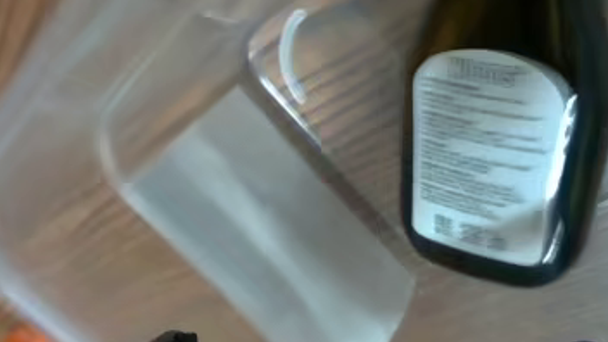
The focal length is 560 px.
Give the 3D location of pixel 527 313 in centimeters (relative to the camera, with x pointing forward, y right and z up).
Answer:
(20.0, 8.3, -5.3)

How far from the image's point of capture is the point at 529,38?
112mm

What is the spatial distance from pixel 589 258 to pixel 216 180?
0.405ft

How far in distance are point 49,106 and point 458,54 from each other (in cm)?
18.0

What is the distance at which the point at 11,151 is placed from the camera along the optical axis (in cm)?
26.5

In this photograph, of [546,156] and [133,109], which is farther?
[133,109]

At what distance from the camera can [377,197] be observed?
198 millimetres

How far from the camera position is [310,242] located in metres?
0.171

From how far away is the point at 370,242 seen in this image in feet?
0.670

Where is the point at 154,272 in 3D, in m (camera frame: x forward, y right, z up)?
(0.274, -0.068, -0.047)

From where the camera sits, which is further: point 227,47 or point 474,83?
point 227,47

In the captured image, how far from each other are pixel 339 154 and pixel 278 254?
0.159ft

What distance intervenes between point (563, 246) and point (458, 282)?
0.071 metres

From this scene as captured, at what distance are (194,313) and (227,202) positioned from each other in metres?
0.142

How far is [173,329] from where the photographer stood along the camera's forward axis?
0.966ft

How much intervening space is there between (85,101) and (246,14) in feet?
0.280

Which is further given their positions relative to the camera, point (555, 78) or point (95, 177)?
point (95, 177)

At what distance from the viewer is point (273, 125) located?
196 millimetres

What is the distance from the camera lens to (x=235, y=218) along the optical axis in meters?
0.156

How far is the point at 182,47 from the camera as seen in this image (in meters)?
0.197

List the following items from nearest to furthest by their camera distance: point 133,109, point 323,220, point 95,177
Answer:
1. point 323,220
2. point 133,109
3. point 95,177

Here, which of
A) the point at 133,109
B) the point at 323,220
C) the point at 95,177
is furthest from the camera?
the point at 95,177

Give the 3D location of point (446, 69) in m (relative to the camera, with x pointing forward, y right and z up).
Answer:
(0.123, 0.032, 0.023)
